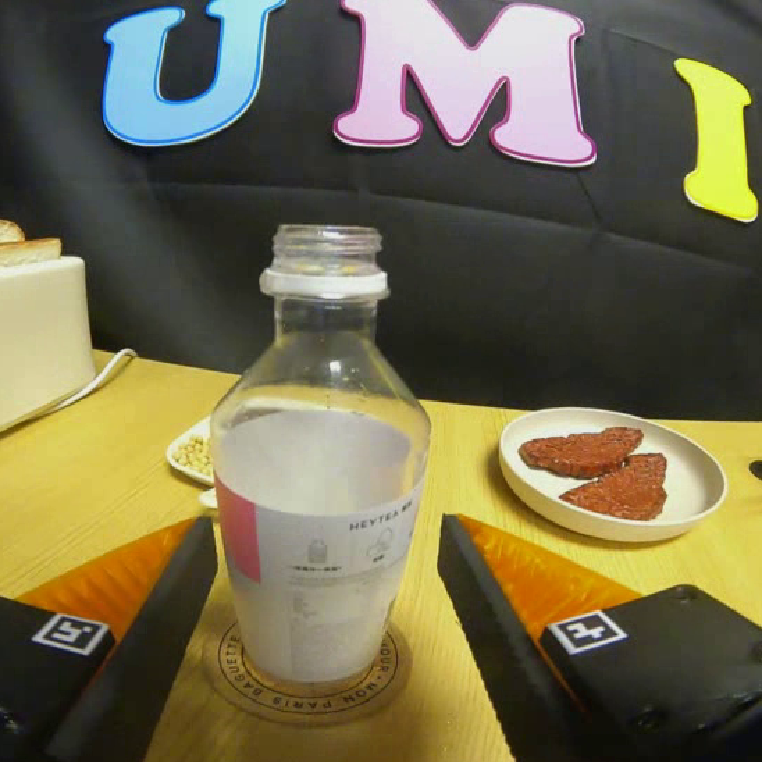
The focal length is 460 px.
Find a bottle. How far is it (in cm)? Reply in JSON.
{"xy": [316, 424], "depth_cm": 10.1}
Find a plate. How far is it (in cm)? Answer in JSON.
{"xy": [693, 470], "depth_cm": 28.1}
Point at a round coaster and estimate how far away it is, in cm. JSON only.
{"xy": [384, 682], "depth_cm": 13.6}
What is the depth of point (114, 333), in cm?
65.0
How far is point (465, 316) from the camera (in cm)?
55.3
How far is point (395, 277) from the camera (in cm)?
55.6
